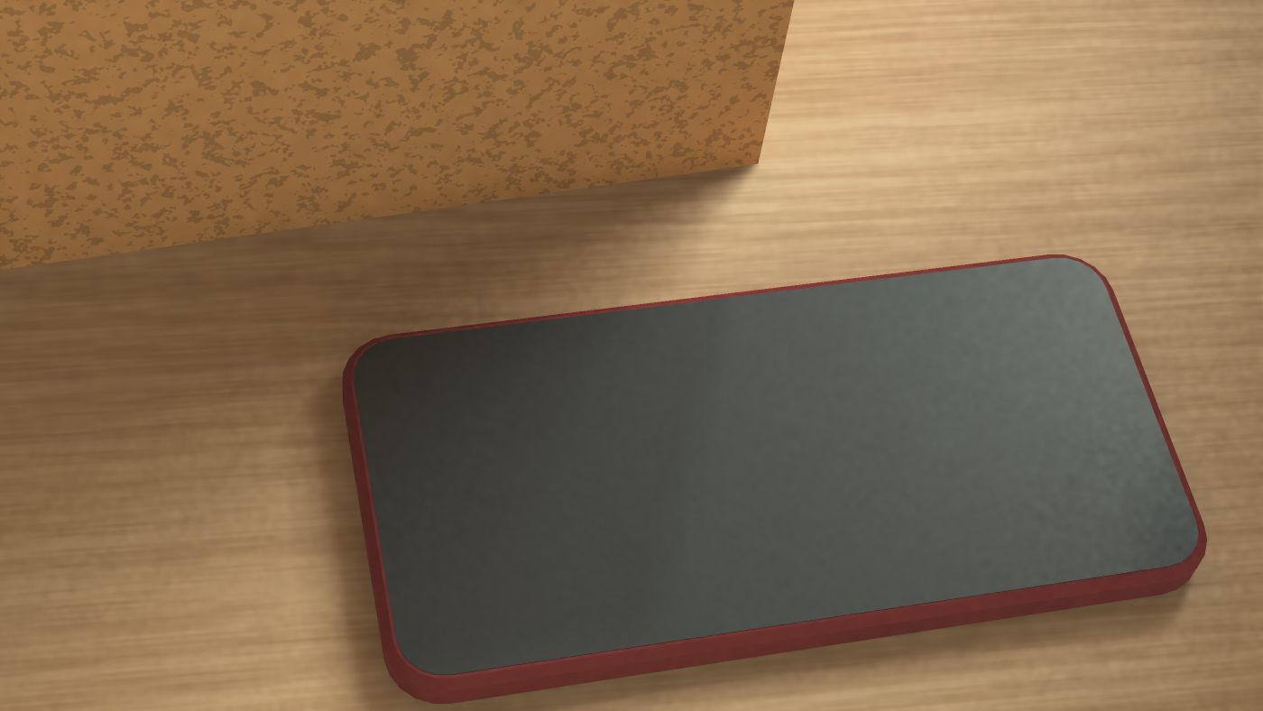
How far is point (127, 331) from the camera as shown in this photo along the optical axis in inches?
15.27

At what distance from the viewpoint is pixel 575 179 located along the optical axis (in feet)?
1.348

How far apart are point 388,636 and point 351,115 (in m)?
0.091

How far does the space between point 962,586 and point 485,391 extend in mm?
87

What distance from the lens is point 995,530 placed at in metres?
0.372

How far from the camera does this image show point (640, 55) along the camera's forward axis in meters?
0.385

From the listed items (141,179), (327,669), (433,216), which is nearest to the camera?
(327,669)

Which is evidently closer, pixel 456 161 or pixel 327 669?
pixel 327 669

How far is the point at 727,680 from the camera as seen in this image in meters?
0.361

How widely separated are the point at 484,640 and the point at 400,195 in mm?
92

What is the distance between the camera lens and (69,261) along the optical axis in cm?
39.5

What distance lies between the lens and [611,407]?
37.8cm

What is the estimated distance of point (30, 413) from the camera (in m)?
0.377

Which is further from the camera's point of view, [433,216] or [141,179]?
[433,216]

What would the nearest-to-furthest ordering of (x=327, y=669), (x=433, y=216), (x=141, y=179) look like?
(x=327, y=669) < (x=141, y=179) < (x=433, y=216)

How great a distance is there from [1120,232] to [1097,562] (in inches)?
3.06

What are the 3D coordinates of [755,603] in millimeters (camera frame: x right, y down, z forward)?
(20, 41, 360)

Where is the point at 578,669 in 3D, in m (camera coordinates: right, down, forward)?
(-0.008, 0.050, 0.353)

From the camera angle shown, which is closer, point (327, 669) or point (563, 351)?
point (327, 669)

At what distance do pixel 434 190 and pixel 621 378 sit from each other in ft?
0.174

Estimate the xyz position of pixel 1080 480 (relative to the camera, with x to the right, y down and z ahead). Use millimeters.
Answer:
(77, 21, 379)

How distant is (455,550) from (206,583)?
42mm

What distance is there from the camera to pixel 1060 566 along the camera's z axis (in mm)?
369
